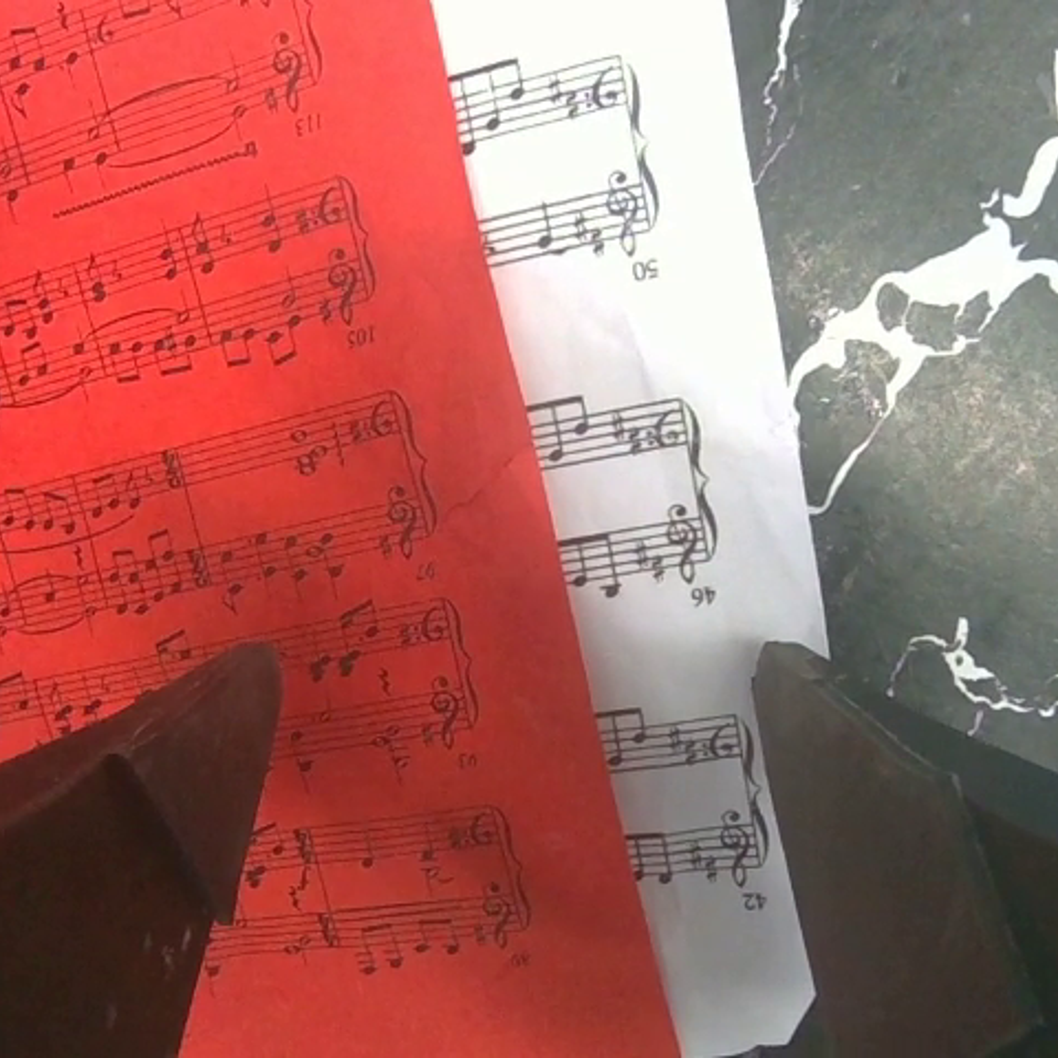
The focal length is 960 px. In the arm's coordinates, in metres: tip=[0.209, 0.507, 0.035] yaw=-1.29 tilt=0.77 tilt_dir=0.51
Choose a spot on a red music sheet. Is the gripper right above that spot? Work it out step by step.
Red music sheet: pixel (126, 192)
Spot straight below the gripper: (493, 637)
Offset right in the image ~ -0.061 m
Offset up in the image ~ 0.073 m
Image right, in the arm's axes = (cos(yaw), sin(yaw)) = (cos(-1.29), sin(-1.29)) = (0.277, -0.961)
Image up, in the arm's axes = (-sin(yaw), cos(yaw)) = (0.961, 0.277)
Move = offset right * image right + offset up * image up = -0.061 * (0.277, -0.961) + 0.073 * (0.961, 0.277) = (0.053, 0.079) m
Goal = tip + move = (0.209, 0.507) + (0.053, 0.079) = (0.262, 0.586) m
Length of the move = sqrt(0.053**2 + 0.079**2) = 0.095 m
Lined up (within 0.02 m)? 0.095 >= 0.02, so no
